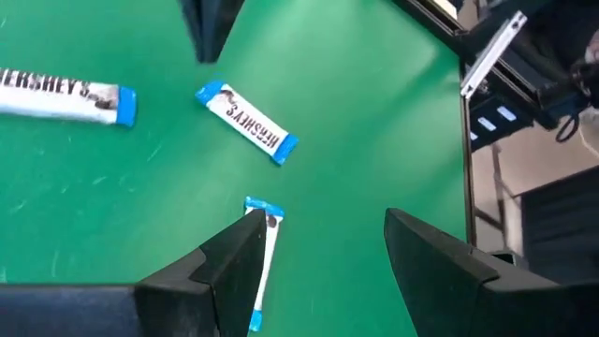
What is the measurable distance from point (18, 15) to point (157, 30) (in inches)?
3.63

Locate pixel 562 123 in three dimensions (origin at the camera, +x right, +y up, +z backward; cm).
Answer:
(54.0, 10.0, -62.2)

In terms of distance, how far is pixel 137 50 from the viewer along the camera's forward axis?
0.823 feet

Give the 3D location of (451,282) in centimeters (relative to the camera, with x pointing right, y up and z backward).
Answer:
(3.4, -2.5, -6.8)

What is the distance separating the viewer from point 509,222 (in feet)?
6.32

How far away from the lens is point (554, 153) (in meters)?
2.70

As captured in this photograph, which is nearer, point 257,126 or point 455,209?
point 257,126

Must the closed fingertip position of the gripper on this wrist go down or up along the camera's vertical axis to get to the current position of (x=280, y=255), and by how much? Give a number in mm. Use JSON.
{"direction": "down", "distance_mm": 47}

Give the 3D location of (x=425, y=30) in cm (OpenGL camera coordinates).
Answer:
(22.0, 25.1, -53.6)

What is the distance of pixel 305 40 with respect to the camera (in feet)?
1.19

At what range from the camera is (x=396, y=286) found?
0.28m

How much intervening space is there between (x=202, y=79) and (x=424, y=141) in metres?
0.29

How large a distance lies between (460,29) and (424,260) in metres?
0.62

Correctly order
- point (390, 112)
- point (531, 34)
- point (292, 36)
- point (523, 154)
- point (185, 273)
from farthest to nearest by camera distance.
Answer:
point (523, 154)
point (531, 34)
point (390, 112)
point (292, 36)
point (185, 273)

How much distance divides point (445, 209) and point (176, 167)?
1.006 ft

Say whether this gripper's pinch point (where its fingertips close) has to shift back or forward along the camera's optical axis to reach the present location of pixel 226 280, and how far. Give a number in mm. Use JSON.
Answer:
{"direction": "back", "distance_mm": 45}

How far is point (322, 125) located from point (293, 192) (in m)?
0.09

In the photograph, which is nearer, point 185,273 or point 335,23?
point 185,273

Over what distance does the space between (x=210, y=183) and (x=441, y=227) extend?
26.3 cm

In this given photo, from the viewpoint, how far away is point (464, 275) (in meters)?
0.06

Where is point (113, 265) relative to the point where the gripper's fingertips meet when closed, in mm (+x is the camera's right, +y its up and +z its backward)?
(-126, -39, -75)

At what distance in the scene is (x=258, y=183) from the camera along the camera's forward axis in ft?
0.84

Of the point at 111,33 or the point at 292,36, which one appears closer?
the point at 111,33

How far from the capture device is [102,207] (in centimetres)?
19.4

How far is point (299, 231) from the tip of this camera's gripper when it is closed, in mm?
151

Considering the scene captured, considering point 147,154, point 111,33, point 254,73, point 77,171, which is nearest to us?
point 77,171

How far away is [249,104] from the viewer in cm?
27.7
